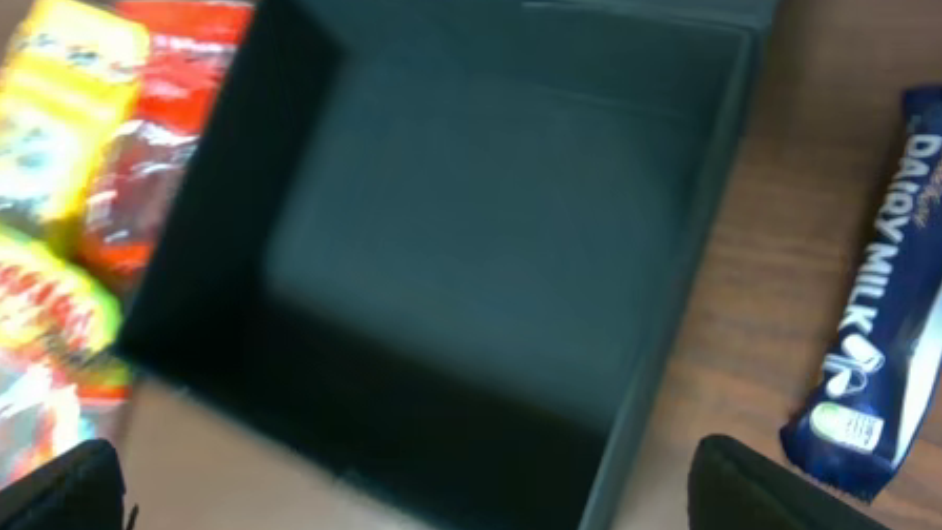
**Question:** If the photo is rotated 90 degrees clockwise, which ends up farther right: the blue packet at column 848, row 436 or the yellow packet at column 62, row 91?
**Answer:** the yellow packet

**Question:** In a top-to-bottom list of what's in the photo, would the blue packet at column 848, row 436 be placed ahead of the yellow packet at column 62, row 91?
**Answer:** no

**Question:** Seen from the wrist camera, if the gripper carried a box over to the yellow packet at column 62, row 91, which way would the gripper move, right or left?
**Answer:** left

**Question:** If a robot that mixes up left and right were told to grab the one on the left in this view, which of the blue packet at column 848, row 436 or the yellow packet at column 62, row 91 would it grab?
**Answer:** the blue packet

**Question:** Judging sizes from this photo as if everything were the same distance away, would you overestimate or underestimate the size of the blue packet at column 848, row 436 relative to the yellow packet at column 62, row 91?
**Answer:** overestimate

